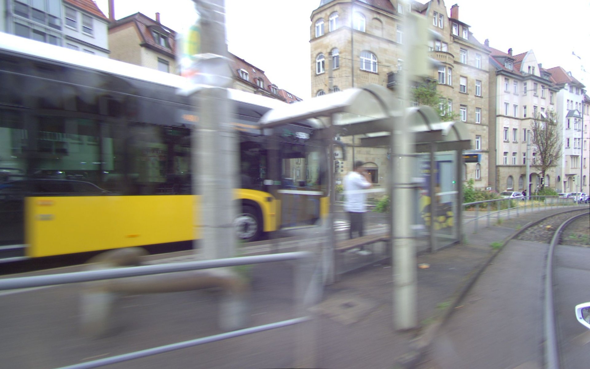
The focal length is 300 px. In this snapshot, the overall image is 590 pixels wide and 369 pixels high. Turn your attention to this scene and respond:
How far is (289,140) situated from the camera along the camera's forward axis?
9.03 m

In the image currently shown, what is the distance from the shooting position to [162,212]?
5.46 meters

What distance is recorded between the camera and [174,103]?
551 cm

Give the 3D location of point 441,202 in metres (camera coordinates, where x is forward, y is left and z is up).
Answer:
(7.39, -3.51, -0.37)

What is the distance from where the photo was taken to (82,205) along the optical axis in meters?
4.66

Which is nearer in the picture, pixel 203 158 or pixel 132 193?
pixel 203 158

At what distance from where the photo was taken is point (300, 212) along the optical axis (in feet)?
27.4

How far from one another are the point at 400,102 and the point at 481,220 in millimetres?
9665

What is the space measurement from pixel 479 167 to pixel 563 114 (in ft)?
95.3

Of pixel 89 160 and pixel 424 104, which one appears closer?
pixel 89 160

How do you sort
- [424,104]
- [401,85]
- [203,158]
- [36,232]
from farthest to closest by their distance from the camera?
[424,104]
[36,232]
[203,158]
[401,85]

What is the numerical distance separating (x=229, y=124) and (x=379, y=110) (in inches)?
106

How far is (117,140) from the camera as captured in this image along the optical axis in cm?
495

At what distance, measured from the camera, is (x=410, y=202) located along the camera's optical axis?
2.93 metres

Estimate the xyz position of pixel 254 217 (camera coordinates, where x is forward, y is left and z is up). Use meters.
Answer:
(6.93, 0.97, -0.67)

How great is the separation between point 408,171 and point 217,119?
2.18 meters

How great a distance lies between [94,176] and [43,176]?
2.04 feet

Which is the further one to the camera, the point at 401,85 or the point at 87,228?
the point at 87,228

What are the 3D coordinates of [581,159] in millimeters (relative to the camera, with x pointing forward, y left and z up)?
(59976, -56304, 5134)

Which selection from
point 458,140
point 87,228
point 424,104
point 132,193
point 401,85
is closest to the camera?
point 401,85

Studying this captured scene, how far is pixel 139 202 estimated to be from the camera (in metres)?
5.20

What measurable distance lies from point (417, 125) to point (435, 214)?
2.52 metres

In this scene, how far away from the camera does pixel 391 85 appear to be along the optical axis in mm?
2891
